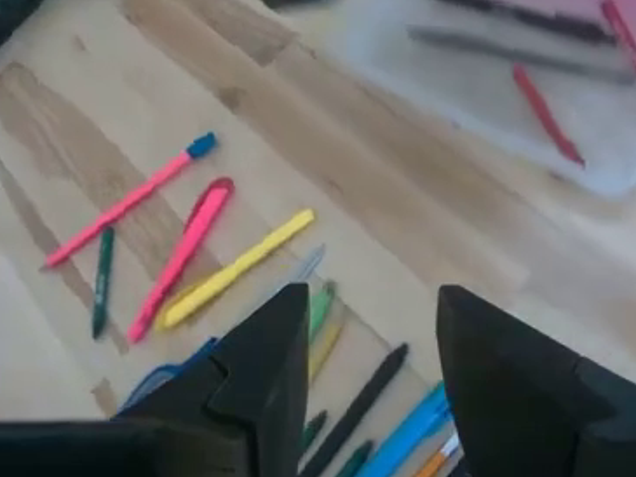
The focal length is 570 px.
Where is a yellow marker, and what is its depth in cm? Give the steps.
Position in the image: (220, 281)
Opposite edges: (164, 322), (312, 213)
Apparent size = √((312 - 164)² + (322 - 213)²) = 184 px
True size ≈ 13.0 cm
Depth = focal length × true size / apparent size = 570 × 13.0 / 184 = 40.3 cm
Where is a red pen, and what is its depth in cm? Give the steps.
Position in the image: (211, 202)
Opposite edges: (129, 336), (226, 178)
Apparent size = √((226 - 129)² + (336 - 178)²) = 185 px
True size ≈ 13.5 cm
Depth = focal length × true size / apparent size = 570 × 13.5 / 185 = 41.6 cm
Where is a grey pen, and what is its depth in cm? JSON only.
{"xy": [445, 39], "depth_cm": 40.6}
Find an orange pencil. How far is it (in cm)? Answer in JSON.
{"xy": [436, 460], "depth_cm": 31.6}
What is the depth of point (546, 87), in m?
0.367
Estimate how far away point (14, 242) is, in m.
0.489
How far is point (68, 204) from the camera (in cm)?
48.2
